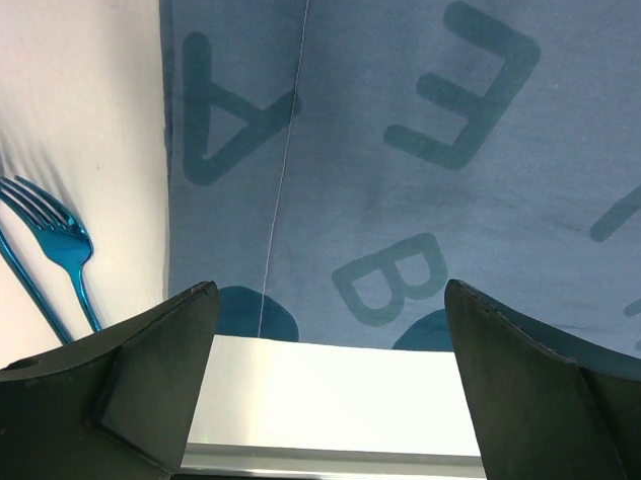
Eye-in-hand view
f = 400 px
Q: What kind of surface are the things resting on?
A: They are resting on a plain white or off-white surface.
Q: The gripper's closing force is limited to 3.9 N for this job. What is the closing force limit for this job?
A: 3.9 N
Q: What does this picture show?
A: A wrist or hand-held gripper camera looks down at a blue cloth printed with darker letters on a white surface, with shiny blue cutlery including a fork at the left.
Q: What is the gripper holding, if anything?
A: Nothing can be seen held between its open jaws.
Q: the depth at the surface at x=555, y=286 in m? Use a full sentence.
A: From where the picture was taken, the surface at x=555, y=286 is about 0.212 m away.
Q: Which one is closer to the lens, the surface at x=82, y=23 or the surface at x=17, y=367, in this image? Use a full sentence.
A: Between the surface at x=82, y=23 and the surface at x=17, y=367, the lens is nearest to the surface at x=17, y=367.
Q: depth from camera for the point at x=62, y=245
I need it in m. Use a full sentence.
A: In this image, the depth of the point at x=62, y=245 is roughly 0.191 m.
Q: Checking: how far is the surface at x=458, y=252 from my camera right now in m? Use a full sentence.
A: The camera is separated from the surface at x=458, y=252 by 0.199 m.
